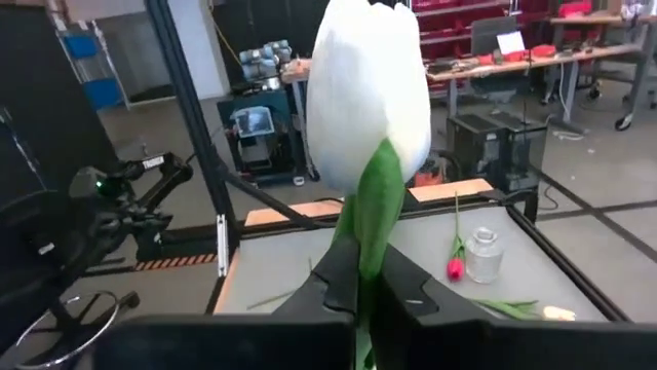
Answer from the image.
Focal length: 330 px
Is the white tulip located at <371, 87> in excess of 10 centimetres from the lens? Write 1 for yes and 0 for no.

0

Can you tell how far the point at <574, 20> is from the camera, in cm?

338.1 centimetres

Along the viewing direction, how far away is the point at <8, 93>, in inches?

82.4 inches

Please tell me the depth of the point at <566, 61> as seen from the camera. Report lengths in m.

2.878 metres

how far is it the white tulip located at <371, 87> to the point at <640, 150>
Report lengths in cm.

370.8 centimetres

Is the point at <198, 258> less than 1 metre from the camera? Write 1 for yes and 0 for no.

0

